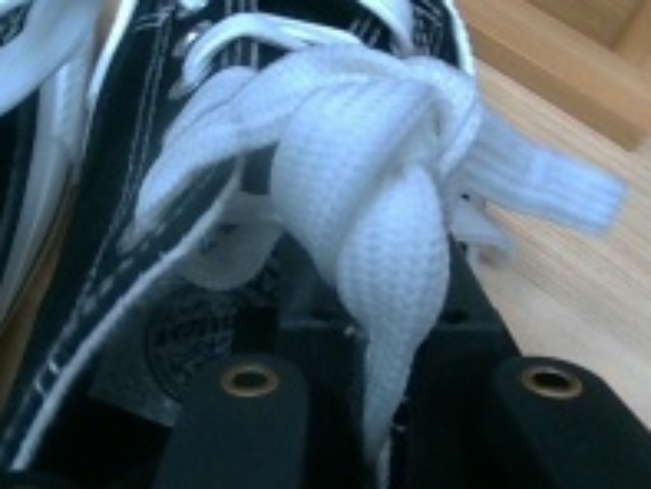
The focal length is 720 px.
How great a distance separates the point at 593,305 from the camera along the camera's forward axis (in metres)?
0.187

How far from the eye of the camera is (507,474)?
69 millimetres

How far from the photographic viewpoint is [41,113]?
142 millimetres

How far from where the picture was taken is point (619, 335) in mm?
185

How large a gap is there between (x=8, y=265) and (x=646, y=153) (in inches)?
6.92

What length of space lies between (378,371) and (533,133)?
145 mm

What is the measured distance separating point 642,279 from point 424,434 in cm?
13.4

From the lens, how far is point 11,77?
0.113 metres

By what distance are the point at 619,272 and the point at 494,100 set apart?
60 millimetres

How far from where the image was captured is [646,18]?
8.96 inches

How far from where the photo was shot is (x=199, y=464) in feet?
0.202

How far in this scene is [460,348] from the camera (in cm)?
8.1

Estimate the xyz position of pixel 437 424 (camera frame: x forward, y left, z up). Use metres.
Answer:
(0.081, -0.012, -0.020)

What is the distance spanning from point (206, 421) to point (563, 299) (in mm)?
139

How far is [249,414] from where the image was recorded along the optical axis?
0.226ft

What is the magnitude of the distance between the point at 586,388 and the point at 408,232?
24mm

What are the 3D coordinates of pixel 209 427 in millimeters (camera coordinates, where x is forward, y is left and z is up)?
(66, 11, -17)

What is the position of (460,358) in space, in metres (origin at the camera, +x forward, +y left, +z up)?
(0.081, -0.015, -0.013)
